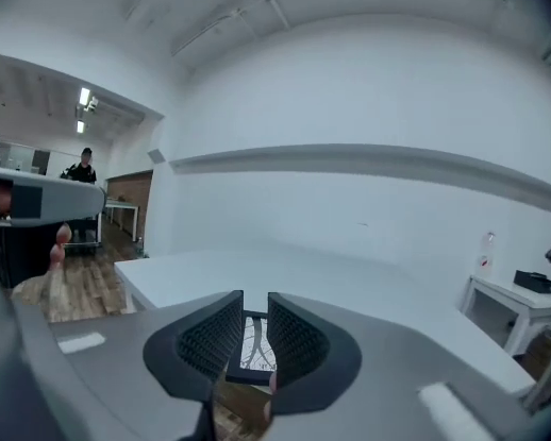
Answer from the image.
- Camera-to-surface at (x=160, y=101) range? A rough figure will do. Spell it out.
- five feet
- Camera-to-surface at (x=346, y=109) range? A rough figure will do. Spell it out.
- three feet
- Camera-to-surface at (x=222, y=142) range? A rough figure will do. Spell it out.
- four feet
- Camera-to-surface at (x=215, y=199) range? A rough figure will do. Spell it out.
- five feet
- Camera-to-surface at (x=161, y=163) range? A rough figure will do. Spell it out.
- six feet
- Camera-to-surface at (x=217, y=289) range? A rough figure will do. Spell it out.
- one foot
